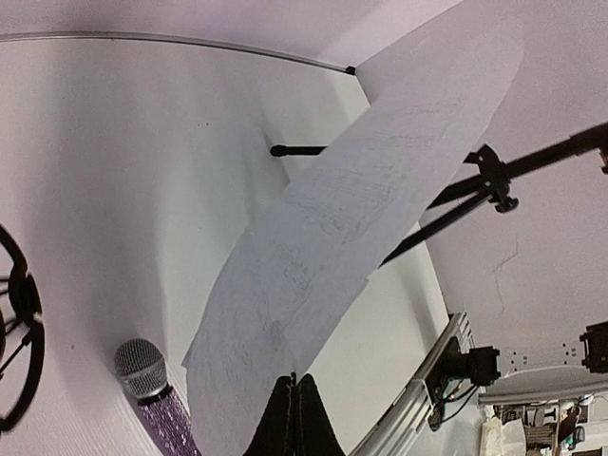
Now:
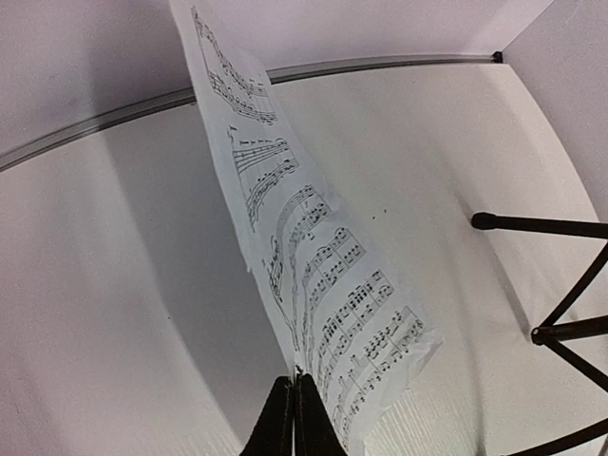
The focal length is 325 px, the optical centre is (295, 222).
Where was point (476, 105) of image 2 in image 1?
[307, 91]
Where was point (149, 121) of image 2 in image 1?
[87, 42]
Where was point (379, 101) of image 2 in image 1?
[228, 68]
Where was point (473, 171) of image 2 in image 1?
[285, 126]
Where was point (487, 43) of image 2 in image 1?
[341, 57]
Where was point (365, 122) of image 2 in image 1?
[213, 76]
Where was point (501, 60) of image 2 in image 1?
[352, 73]
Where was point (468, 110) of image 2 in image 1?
[298, 92]
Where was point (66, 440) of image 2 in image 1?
out of view
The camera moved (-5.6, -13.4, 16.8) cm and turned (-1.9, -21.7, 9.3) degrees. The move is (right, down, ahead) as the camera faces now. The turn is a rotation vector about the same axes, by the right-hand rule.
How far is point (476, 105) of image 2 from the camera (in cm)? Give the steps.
Same point in image 1: (307, 91)
Lens distortion: too large to triangulate
Depth ~ 39.9 cm
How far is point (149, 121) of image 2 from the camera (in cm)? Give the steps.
Same point in image 1: (87, 42)
Lens distortion: too large to triangulate
Depth ~ 24.0 cm
